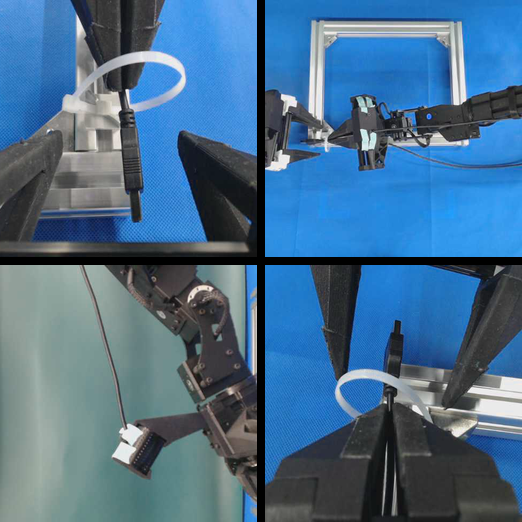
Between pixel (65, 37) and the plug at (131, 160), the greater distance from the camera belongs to pixel (65, 37).
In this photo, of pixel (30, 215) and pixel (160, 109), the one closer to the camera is pixel (30, 215).
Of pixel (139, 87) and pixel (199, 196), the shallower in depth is pixel (199, 196).
